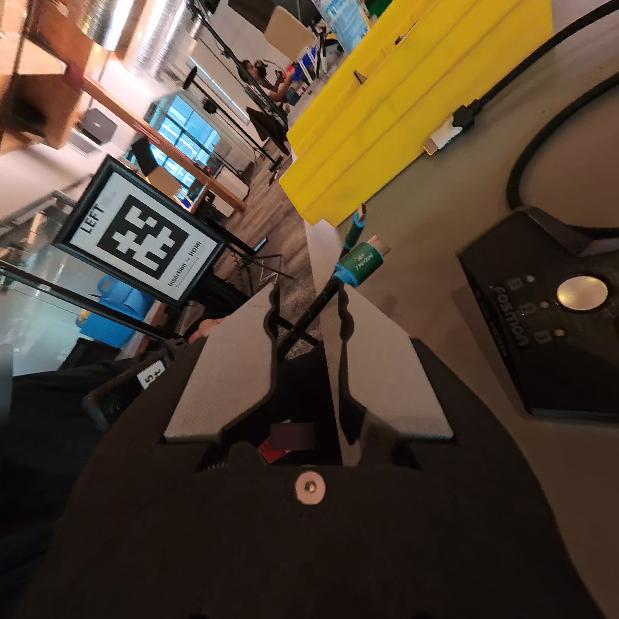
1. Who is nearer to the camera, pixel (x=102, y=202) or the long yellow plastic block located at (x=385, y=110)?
The long yellow plastic block located at (x=385, y=110).
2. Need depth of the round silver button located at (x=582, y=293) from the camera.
4.2 inches.
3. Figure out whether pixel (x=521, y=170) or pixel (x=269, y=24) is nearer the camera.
Pixel (x=521, y=170).
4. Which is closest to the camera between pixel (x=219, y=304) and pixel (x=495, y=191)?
Pixel (x=495, y=191).
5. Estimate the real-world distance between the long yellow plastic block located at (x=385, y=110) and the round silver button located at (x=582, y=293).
10.1 inches.
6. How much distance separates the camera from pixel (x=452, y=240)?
8.4 inches.
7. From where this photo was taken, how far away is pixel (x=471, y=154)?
9.7 inches.
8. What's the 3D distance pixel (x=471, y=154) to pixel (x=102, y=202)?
28.6 inches.
